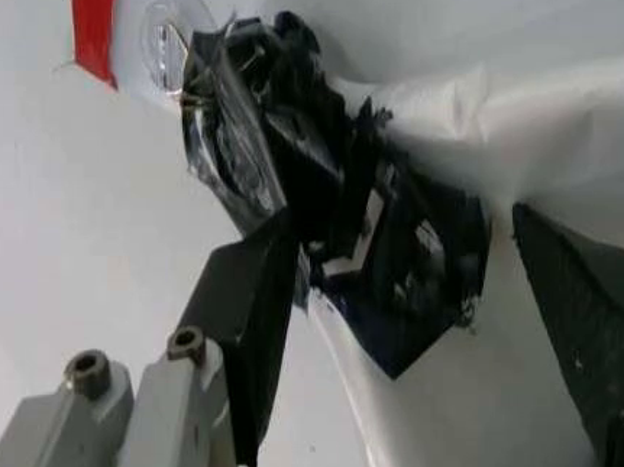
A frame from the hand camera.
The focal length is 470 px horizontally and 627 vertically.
The straight-line distance between the hook @ (167, 31) and the black bunched knot @ (319, 190) is 4.2 inches.
In this photo, of the hook @ (167, 31) and the surface at (106, 428), the one closer to the camera is the surface at (106, 428).
Of the black bunched knot @ (319, 190) and the surface at (546, 444), the camera is closer to the black bunched knot @ (319, 190).
The real-world distance between the surface at (587, 32) and the surface at (242, 301) is approximately 4.1 inches.
Between the surface at (49, 181) and the surface at (587, 32), the one that lies farther from the camera is the surface at (49, 181).
The camera is separated from the surface at (242, 301) by 3.8 inches.
Measured from the camera, the surface at (487, 324) is 6.2 inches away.
